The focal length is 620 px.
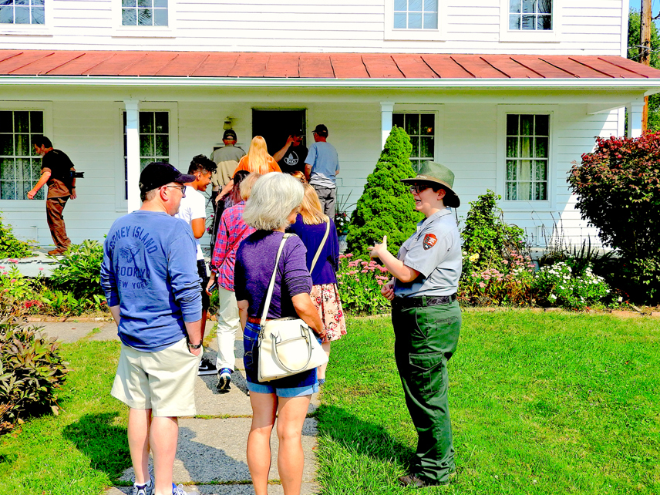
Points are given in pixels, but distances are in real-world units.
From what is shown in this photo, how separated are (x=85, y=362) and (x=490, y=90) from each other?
7266 mm

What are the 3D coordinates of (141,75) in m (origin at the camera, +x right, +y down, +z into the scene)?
(-2.89, -2.63, 9.61)

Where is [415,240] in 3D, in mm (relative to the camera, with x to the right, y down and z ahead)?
(491, -42, 3592)

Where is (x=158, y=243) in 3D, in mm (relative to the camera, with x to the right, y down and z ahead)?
(-878, -22, 3214)

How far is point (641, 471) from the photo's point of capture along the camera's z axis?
386cm

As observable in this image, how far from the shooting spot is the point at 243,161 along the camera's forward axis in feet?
18.5

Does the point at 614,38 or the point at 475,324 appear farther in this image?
the point at 614,38

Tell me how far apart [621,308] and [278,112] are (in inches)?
272

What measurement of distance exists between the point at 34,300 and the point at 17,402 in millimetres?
3731

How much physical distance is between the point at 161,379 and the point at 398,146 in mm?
6567

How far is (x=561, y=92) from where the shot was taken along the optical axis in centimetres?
1012

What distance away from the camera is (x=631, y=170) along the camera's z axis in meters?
8.40

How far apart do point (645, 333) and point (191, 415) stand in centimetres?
562

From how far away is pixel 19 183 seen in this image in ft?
38.0

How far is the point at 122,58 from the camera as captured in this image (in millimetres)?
10922

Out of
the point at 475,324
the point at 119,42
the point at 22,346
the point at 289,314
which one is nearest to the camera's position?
the point at 289,314

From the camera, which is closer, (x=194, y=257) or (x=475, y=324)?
(x=194, y=257)

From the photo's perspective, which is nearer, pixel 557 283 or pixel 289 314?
pixel 289 314

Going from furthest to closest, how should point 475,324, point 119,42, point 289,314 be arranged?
1. point 119,42
2. point 475,324
3. point 289,314

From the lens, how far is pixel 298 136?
1077 cm

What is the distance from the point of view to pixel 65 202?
32.8 ft

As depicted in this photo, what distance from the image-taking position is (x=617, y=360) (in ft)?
19.6

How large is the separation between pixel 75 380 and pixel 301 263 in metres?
3.41
